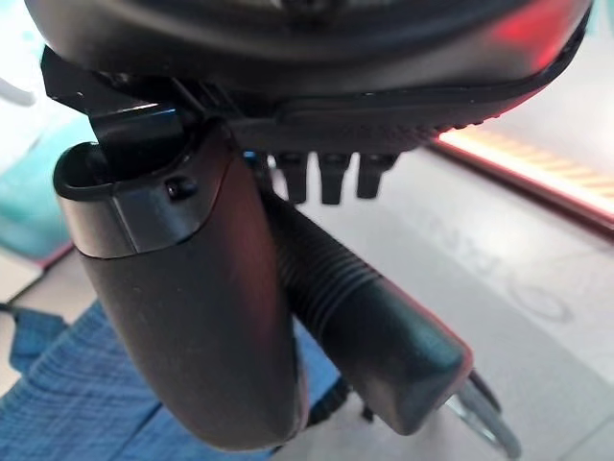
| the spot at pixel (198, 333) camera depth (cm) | 6.1 |
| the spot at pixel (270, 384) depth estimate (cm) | 7.0 |
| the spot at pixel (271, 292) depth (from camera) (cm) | 6.9 |
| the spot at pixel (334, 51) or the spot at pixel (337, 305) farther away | spot at pixel (337, 305) |
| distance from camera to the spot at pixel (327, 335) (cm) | 7.0 |
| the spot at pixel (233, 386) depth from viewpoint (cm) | 6.7 |
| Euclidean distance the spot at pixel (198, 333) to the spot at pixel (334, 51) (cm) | 5.9 |
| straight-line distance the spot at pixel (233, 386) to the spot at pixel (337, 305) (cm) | 3.0 |
